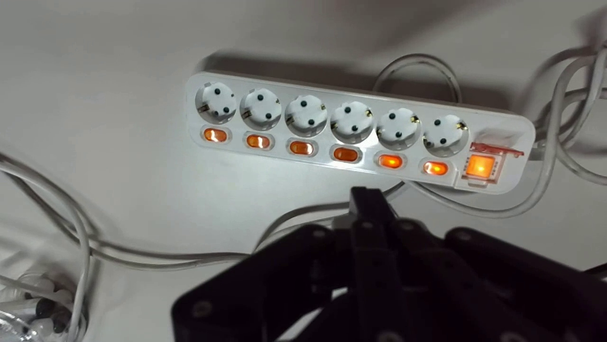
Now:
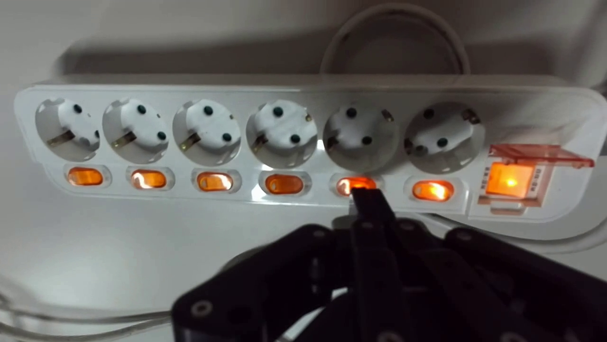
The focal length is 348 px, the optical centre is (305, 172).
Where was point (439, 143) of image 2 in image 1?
[441, 141]
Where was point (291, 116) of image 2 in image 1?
[355, 114]
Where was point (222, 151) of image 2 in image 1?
[306, 130]
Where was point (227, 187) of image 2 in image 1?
[309, 152]
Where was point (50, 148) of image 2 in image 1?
[198, 113]
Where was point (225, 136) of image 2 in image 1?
[310, 121]
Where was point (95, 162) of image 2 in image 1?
[226, 126]
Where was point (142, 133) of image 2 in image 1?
[256, 113]
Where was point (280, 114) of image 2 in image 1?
[348, 111]
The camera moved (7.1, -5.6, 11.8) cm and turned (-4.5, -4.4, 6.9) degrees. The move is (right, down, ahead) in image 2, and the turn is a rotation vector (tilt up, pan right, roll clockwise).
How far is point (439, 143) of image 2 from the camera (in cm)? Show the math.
In image 1: (441, 141)
Lens distortion: small
With the camera's turn undone = (441, 141) rotated by (4.5, 4.4, -6.9) degrees = (468, 93)
Disparity in y = 93 − 143 = -50 px
Pixels from centre = 93 − 172 = -79 px
Depth = (focal length × move down − pixels from centre × move ahead) ÷ disparity = (348 × (-5.6) − (-79) × 11.8) ÷ (-50) = (-1948.8 − (-932.2)) ÷ (-50) = -1016.6 ÷ (-50) = 20.3 cm
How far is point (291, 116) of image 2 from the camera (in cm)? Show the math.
In image 1: (355, 114)
Lens distortion: small
With the camera's turn undone = (355, 114) rotated by (4.5, 4.4, -6.9) degrees = (374, 77)
Disparity in x = 374 − 291 = 83 px
Pixels from centre = 374 − 305 = 69 px
Depth = (focal length × move right − pixels from centre × move ahead) ÷ disparity = (348 × 7.1 − 69 × 11.8) ÷ 83 = (2470.8 − 814.2) ÷ 83 = 1656.6 ÷ 83 = 20.0 cm
